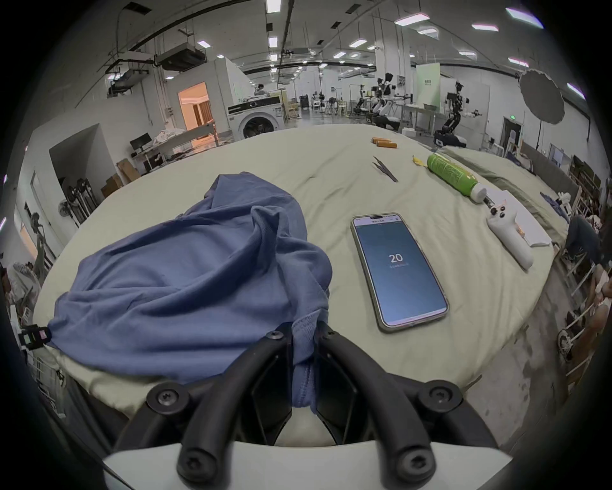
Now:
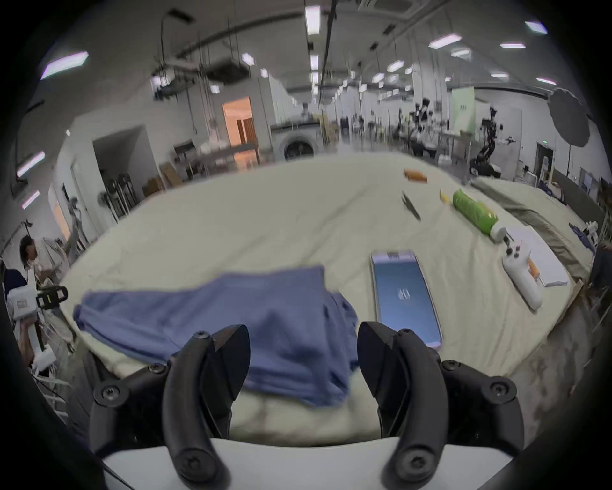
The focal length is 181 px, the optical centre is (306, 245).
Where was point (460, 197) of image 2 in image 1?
[435, 160]
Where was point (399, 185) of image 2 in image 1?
[369, 151]
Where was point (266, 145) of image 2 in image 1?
[225, 129]
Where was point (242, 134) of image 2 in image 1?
[198, 118]
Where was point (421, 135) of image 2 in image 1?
[383, 109]
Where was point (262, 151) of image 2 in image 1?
[221, 134]
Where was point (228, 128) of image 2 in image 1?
[184, 114]
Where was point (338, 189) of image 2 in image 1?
[305, 158]
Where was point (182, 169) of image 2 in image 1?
[139, 164]
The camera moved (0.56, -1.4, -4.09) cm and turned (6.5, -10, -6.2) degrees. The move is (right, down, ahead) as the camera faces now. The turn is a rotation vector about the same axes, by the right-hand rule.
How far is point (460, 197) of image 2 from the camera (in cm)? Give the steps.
Same point in image 1: (435, 160)
Lens distortion: too large to triangulate
Depth by eye ~ 34.2 cm
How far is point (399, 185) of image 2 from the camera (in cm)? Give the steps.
Same point in image 1: (369, 151)
Lens distortion: too large to triangulate
Depth by eye ~ 52.0 cm
